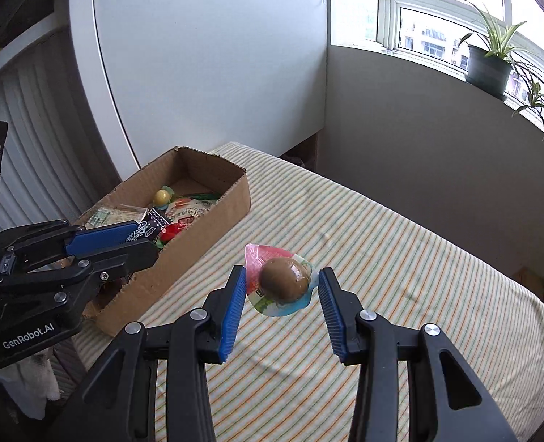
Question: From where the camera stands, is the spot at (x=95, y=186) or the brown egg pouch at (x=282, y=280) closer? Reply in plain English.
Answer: The brown egg pouch at (x=282, y=280) sits closer.

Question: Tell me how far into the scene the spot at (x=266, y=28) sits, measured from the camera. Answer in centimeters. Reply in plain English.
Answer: Roughly 35.5 centimeters from the viewpoint.

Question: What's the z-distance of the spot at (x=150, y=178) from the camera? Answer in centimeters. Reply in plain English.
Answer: It's roughly 31.7 centimeters from the lens.

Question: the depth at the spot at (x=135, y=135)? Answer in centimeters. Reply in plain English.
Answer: It's about 29.7 centimeters away.

